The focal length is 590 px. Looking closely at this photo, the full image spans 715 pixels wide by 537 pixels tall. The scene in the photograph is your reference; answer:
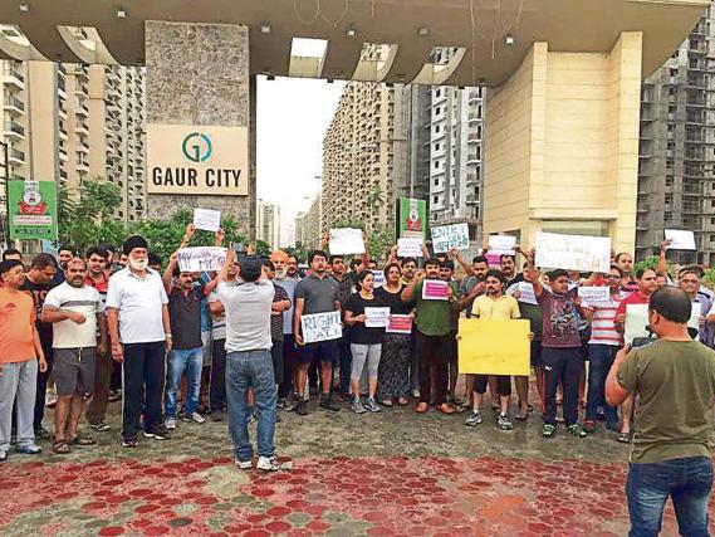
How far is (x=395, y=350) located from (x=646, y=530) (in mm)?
4143

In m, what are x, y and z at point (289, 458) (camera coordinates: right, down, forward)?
(-0.57, 1.59, 4.97)

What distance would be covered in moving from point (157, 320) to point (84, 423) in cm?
158

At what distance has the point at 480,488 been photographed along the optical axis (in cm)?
437

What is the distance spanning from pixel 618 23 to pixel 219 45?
9.21m

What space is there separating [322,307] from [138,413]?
2073mm

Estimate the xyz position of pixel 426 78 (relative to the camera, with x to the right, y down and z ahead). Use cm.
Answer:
(198, -543, 1691)

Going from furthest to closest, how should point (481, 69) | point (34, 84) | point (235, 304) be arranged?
point (34, 84) > point (481, 69) > point (235, 304)

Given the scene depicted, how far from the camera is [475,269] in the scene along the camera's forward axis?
6565 mm

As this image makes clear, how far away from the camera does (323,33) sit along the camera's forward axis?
1383 cm

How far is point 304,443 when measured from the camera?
5.35 m

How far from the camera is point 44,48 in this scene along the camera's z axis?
584 inches

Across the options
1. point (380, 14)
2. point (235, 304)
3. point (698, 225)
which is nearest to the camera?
point (235, 304)

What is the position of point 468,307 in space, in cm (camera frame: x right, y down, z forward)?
(127, 45, 676)

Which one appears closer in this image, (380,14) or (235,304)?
(235,304)

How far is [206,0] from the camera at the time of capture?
1265 cm

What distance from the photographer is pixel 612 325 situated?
5673 millimetres

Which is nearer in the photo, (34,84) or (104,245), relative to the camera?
(104,245)

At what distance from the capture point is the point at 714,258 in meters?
59.6

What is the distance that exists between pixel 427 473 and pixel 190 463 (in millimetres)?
1906

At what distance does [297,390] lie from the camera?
6489 mm

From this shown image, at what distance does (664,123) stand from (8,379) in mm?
62340

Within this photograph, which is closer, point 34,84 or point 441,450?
point 441,450
